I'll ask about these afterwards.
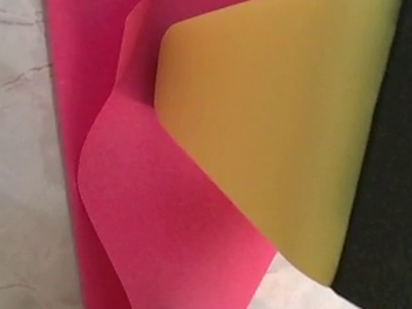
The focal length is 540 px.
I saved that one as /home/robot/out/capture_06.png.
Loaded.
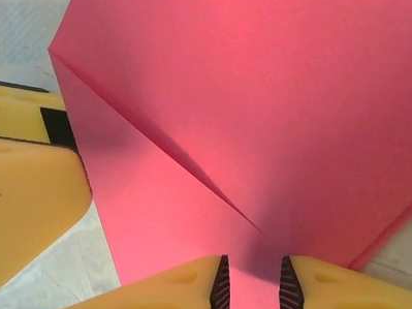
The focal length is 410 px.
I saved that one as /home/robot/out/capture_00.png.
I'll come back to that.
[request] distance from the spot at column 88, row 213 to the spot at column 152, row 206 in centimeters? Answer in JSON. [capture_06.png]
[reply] {"answer_cm": 1.0}
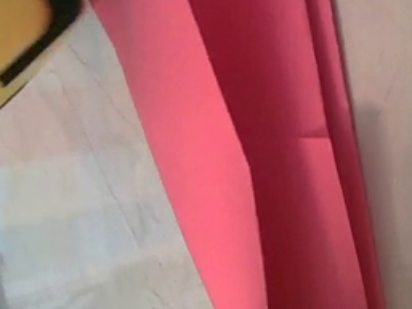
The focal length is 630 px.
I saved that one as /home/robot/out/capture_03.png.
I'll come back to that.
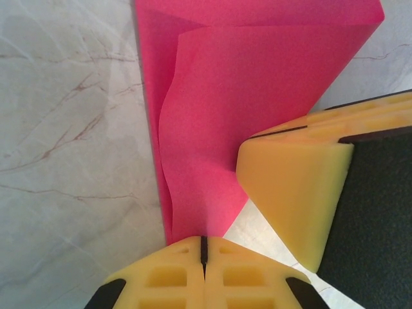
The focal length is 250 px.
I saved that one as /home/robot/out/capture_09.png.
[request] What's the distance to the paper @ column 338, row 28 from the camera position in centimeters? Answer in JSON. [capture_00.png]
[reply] {"answer_cm": 6.8}
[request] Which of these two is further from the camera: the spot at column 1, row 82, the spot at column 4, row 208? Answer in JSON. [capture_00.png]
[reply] {"answer": "spot at column 1, row 82"}
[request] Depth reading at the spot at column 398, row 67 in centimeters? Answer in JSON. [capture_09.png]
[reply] {"answer_cm": 13.0}
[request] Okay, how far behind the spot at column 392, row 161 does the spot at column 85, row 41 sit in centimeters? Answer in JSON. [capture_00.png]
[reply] {"answer_cm": 4.9}
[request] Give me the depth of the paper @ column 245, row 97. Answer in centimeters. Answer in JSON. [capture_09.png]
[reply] {"answer_cm": 8.4}
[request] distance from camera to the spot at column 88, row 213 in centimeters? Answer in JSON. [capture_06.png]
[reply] {"answer_cm": 8.1}
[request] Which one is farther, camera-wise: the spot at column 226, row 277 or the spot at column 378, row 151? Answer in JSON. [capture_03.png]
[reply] {"answer": "spot at column 226, row 277"}
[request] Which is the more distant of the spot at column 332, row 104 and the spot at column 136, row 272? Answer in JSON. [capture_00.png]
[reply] {"answer": "spot at column 136, row 272"}
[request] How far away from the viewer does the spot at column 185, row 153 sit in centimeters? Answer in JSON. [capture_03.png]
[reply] {"answer_cm": 9.9}
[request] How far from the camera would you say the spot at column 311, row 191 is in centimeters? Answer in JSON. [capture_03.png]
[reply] {"answer_cm": 7.7}
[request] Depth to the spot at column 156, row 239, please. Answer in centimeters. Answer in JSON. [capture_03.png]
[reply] {"answer_cm": 14.2}
